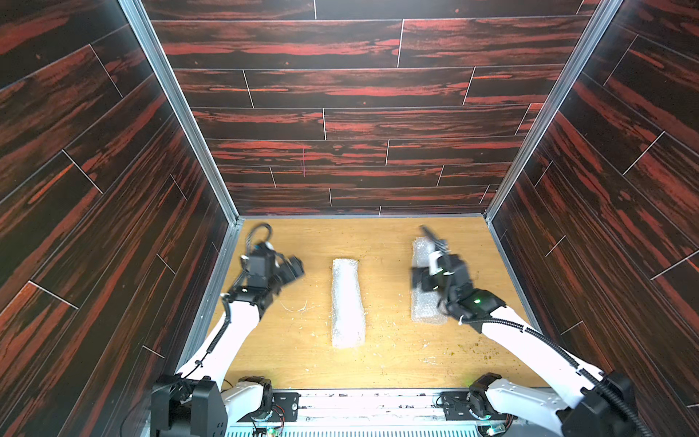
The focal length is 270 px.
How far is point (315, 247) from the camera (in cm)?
112.2
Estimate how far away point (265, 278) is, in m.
0.631
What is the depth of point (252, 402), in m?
0.605
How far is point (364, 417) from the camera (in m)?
0.733
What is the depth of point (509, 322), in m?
0.502
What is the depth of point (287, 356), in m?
0.844
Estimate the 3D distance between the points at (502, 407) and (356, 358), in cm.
40.2
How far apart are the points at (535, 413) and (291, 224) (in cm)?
101.9
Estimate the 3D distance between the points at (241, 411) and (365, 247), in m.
0.716
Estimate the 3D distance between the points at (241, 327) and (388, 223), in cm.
80.7
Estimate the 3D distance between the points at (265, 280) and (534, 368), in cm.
57.2
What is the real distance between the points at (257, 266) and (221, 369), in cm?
23.8
